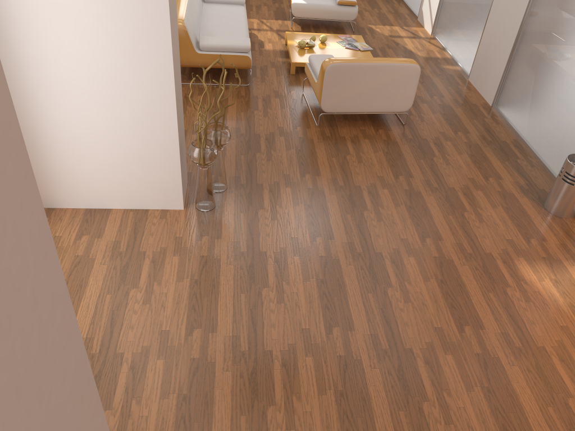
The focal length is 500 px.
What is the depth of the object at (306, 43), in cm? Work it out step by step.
Opposite edges: (296, 44), (315, 43)
Real size ≈ 22.8 cm
Size in the image = √((315 − 296)² + (44 − 43)²) = 19 px
Depth = focal length × real size ÷ size in the image = 500 × 22.8 ÷ 19 = 600.0 cm
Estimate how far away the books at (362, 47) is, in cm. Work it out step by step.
Opposite edges: (353, 42), (372, 49)
Real size ≈ 25.4 cm
Size in the image = √((372 − 353)² + (49 − 42)²) = 20 px
Depth = focal length × real size ÷ size in the image = 500 × 25.4 ÷ 20 = 635.0 cm
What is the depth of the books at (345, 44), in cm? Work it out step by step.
Opposite edges: (336, 42), (356, 46)
Real size ≈ 24.8 cm
Size in the image = √((356 − 336)² + (46 − 42)²) = 20 px
Depth = focal length × real size ÷ size in the image = 500 × 24.8 ÷ 20 = 620.0 cm
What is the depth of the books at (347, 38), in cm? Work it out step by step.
Opposite edges: (339, 35), (355, 42)
Real size ≈ 22.2 cm
Size in the image = √((355 − 339)² + (42 − 35)²) = 17 px
Depth = focal length × real size ÷ size in the image = 500 × 22.2 ÷ 17 = 652.9 cm
